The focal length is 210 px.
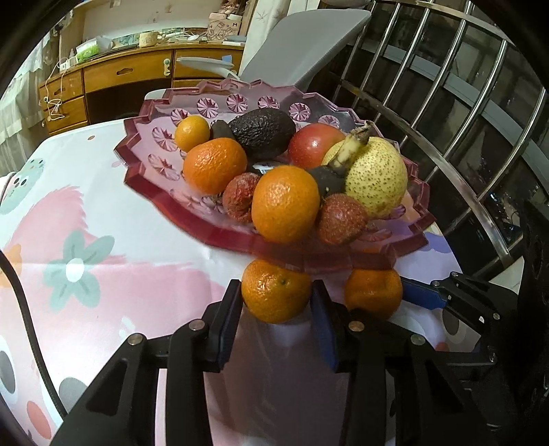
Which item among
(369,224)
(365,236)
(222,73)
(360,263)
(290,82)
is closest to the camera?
(360,263)

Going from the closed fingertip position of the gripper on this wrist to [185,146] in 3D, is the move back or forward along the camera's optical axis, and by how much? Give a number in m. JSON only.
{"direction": "forward", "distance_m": 0.025}

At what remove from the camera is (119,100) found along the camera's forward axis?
0.907m

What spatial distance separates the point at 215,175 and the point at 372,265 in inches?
4.00

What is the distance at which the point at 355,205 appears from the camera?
10.7cm

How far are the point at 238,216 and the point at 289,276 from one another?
4.8cm

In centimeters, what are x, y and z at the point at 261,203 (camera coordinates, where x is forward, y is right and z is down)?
(9.7, -0.6, -1.3)

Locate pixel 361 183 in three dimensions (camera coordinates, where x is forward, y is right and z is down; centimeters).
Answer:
(12.1, 5.5, -3.1)

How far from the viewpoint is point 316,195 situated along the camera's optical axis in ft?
0.331

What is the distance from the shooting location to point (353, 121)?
9.29 inches

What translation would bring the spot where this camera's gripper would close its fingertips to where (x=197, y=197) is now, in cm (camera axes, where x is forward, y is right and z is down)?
(0.1, -5.0, -5.8)

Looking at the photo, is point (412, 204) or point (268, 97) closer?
point (412, 204)

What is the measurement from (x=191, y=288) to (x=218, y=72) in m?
0.848

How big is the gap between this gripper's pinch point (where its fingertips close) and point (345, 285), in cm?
5.3

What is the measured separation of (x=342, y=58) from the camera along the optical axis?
52.2 centimetres

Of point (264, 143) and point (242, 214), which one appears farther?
point (264, 143)

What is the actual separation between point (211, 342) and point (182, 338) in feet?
0.038

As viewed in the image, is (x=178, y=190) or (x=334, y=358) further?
(x=178, y=190)

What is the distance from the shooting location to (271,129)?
188 mm

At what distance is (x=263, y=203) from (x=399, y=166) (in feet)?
0.312

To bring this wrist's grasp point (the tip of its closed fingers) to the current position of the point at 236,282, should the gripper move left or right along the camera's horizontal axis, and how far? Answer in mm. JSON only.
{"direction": "left", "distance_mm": 21}

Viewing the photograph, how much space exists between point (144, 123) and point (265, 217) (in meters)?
0.133

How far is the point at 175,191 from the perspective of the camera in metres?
0.115

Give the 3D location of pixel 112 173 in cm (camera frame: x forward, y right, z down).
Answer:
(17.1, -17.3, -6.3)

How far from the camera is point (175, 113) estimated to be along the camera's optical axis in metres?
0.170

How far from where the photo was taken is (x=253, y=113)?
0.189m

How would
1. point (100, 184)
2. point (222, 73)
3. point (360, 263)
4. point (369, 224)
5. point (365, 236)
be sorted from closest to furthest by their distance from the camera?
point (360, 263) < point (365, 236) < point (369, 224) < point (100, 184) < point (222, 73)
